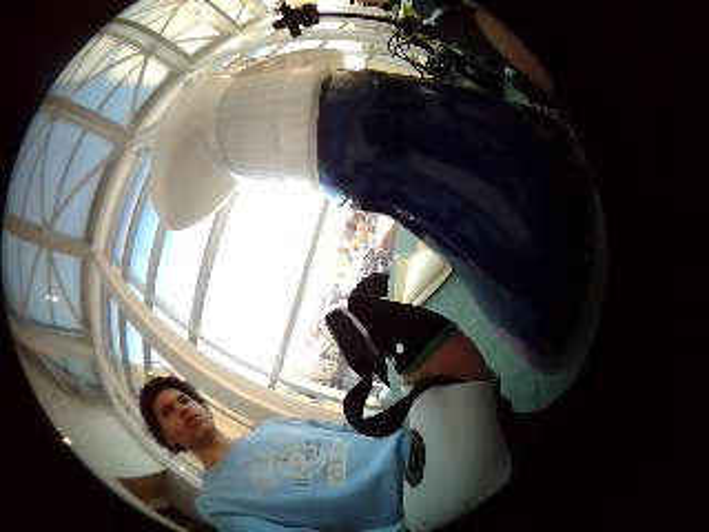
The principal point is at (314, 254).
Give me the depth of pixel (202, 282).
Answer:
About 1855 mm from the camera.
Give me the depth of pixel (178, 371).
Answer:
About 1146 mm from the camera.
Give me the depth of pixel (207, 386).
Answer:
About 1109 mm from the camera.
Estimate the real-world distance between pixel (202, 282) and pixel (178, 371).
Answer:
approx 1058 mm
